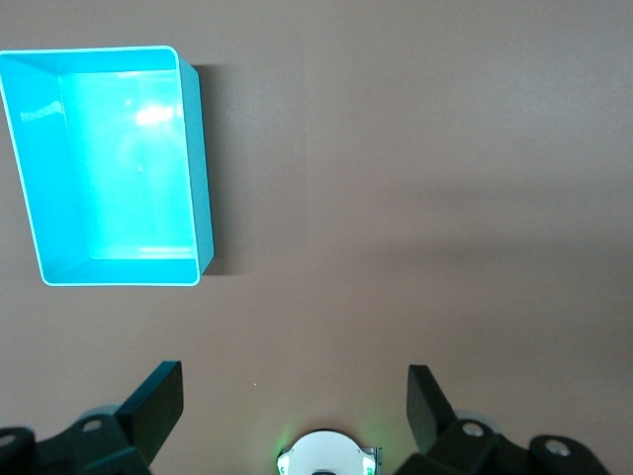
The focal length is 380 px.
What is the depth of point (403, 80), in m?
0.568
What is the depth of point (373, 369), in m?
0.691
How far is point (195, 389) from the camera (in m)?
0.716
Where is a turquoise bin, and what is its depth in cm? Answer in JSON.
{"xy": [104, 121], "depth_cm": 60.0}
